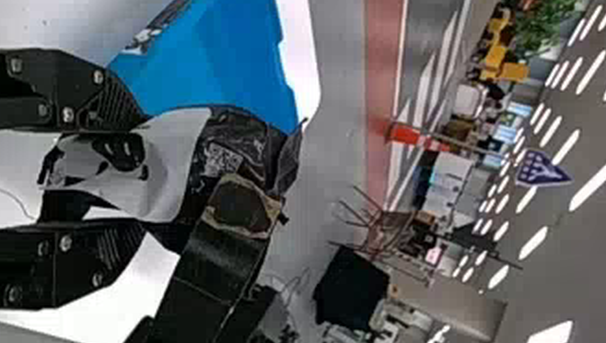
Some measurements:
Would you say the spot at (x=575, y=165) lies more than 300 centimetres from where the camera is?
Answer:
Yes
Of the two, the spot at (x=566, y=257) and the spot at (x=347, y=115), which is closest to the camera?
Answer:
spot at (x=347, y=115)
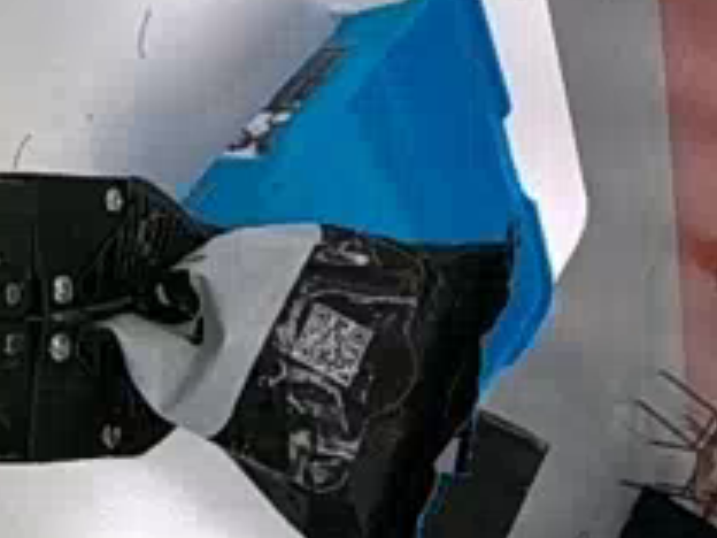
Would you say the spot at (x=153, y=46) lies more than 25 centimetres from where the camera is?
Answer:
Yes
Of the two, the spot at (x=280, y=132) and the spot at (x=573, y=363), which is closest to the camera?
Answer:
spot at (x=280, y=132)
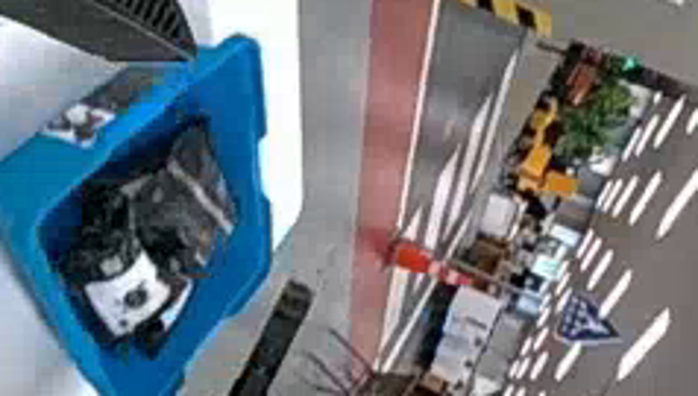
Would you say the spot at (x=394, y=154) lies more than 200 centimetres from where the camera is?
Answer:
Yes
Of the two, the spot at (x=435, y=66) and the spot at (x=400, y=297), which is closest to the camera?
Answer:
spot at (x=435, y=66)
